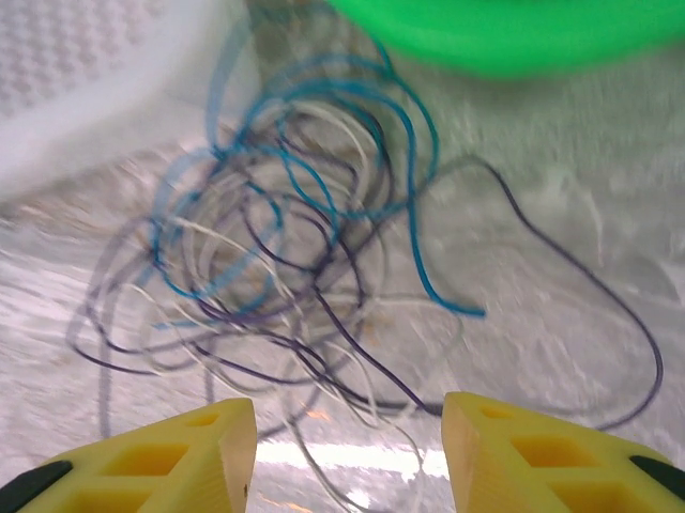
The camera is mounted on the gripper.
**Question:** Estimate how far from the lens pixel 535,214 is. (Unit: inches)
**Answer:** 6.8 in

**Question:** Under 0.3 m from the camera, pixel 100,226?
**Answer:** Yes

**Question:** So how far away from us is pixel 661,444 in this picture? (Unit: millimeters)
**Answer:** 160 mm

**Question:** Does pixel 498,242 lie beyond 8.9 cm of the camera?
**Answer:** Yes

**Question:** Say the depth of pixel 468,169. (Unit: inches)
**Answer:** 7.1 in

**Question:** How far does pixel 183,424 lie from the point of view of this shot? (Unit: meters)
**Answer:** 0.076 m

